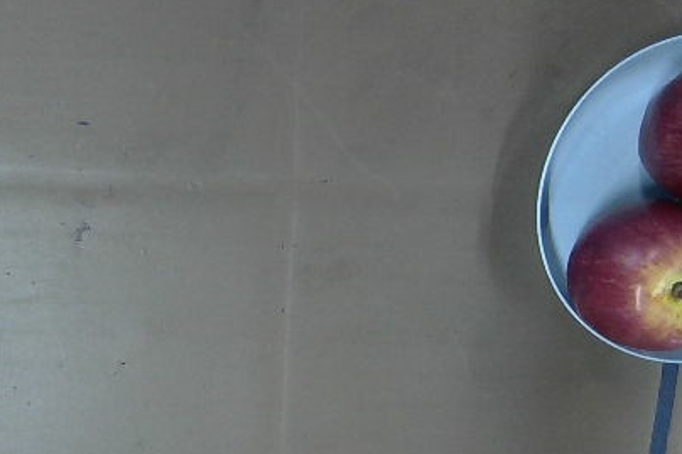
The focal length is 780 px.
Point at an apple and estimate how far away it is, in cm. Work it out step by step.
Location: (655, 269)
Edge pixels: (654, 201), (654, 350)
Size in the image = 350 − 201 = 149 px
Real size ≈ 7.7 cm
Depth = focal length × real size ÷ size in the image = 780 × 7.7 ÷ 149 = 40.3 cm
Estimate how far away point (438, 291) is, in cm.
46.1
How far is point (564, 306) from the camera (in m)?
0.46
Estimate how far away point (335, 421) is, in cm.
47.6
